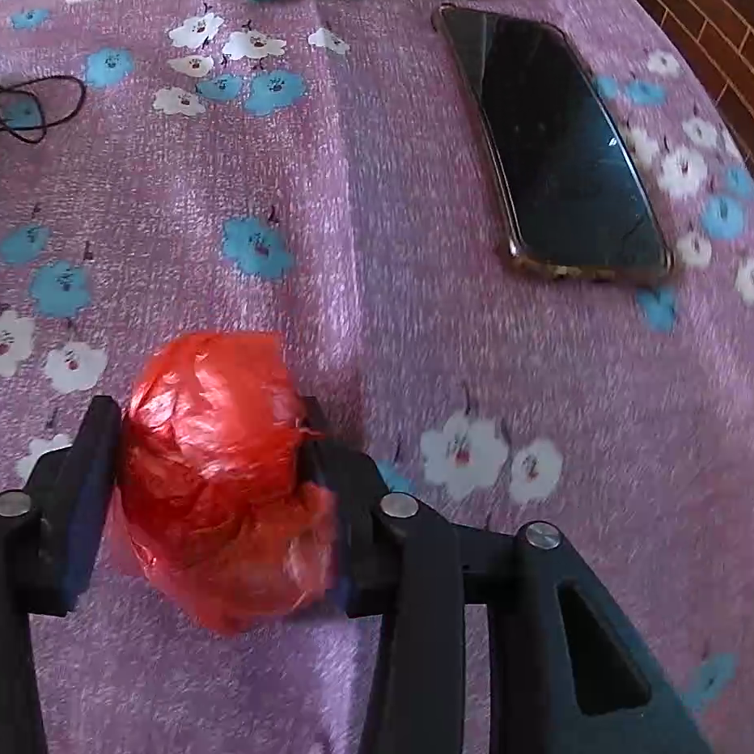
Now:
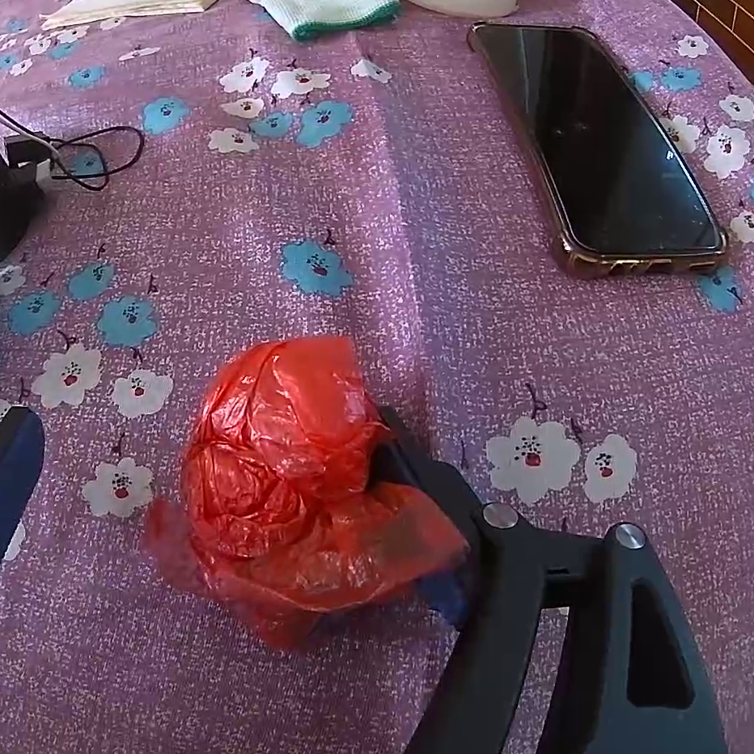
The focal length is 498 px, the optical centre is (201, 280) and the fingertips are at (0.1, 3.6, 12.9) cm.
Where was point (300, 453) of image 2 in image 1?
[225, 460]
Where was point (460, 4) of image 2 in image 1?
out of view
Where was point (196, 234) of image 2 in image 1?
[135, 199]
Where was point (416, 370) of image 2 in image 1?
[352, 360]
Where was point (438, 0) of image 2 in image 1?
out of view
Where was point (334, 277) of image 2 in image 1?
[276, 258]
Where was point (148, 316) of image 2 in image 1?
[83, 285]
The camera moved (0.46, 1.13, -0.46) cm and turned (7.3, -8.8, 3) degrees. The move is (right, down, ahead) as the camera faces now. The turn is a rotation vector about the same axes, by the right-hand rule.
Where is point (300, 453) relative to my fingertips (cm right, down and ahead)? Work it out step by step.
Match in image 1: (225, 460)
Lens distortion: small
Corrected for the turn = (225, 460) rotated by (-7.3, 8.8, -3) degrees = (319, 537)
Shift in y = 537 − 453 = 84 px
Pixels from centre = 537 − 280 = 257 px
Depth = (focal length × move down − pixels from centre × move ahead) ÷ shift = (498 × 1.13 − 257 × (-0.46)) ÷ 84 = (562.74 − (-118.22)) ÷ 84 = 680.96 ÷ 84 = 8.1 cm
Right of the camera ≈ 1.7 cm
Down from the camera ≈ 3.0 cm
Offset = (right, down, depth) − fingertips = (1.7, 3.0, 8.1) − (0.1, 3.6, 12.9) = (1.6, -0.6, -4.8) cm
Would closing now pinch that exact spot? no
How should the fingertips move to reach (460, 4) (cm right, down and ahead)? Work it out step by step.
Match in image 1: out of view, so can't triangulate
Estimated depth ≈ 21.7 cm
Right of the camera ≈ 14.4 cm
Down from the camera ≈ -15.3 cm
Offset = (right, down, depth) − fingertips = (14.4, -15.3, 21.7) − (0.1, 3.6, 12.9) = (14.3, -18.9, 8.8) cm
Would closing now pinch that exact spot? no
